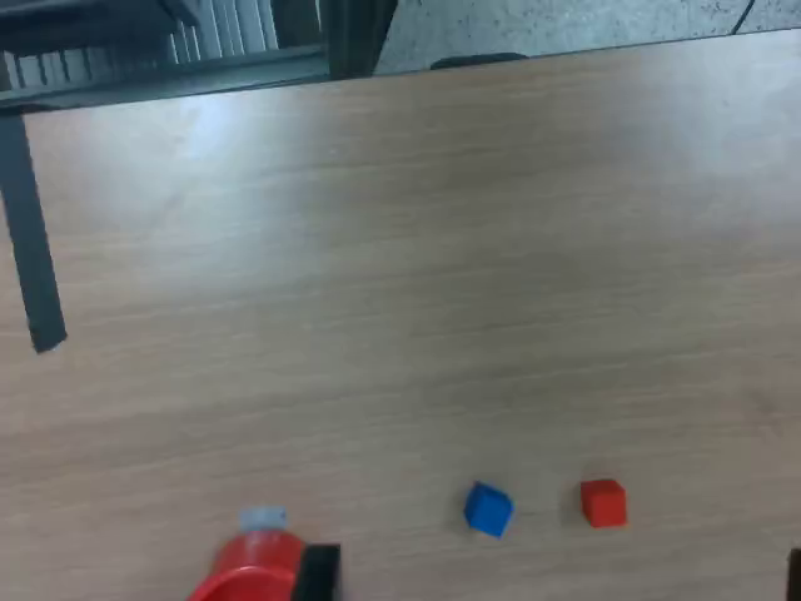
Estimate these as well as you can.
<question>If the arm on the image's left takes whichever of the two is further left, which does it take, the red cup or the cube at (488, 510)?</question>
<answer>The red cup</answer>
<question>Which way, right or left, would the red cup travel in the picture if someone kicked it straight at the cube at (488, 510)?</question>
<answer>Right</answer>
